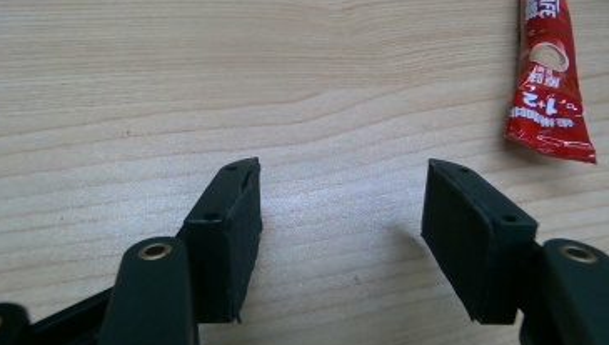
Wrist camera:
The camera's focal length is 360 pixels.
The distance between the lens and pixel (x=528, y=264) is 2.6 inches.
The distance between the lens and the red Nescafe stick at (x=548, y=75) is 5.3 inches.
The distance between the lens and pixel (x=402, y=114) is 5.4 inches.
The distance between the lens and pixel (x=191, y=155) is 4.8 inches.
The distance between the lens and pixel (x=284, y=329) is 3.8 inches.
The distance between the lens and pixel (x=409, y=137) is 5.2 inches.
